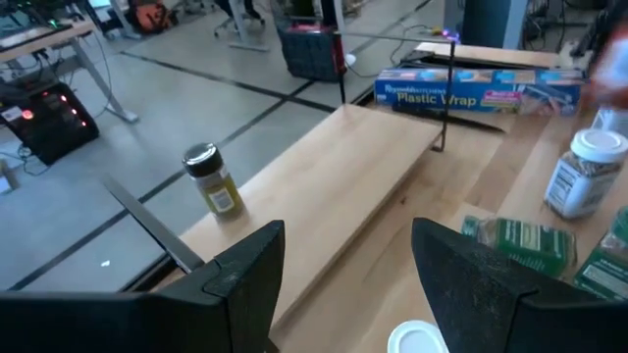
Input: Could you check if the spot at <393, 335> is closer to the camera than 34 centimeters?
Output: yes
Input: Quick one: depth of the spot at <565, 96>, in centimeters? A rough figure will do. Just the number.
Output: 51
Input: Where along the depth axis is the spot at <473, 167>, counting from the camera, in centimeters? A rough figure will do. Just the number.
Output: 49
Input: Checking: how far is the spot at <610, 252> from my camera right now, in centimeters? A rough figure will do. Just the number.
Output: 27
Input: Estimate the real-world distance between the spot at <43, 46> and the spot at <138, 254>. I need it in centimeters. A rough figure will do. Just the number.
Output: 152
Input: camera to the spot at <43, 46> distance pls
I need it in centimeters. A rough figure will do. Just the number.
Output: 197
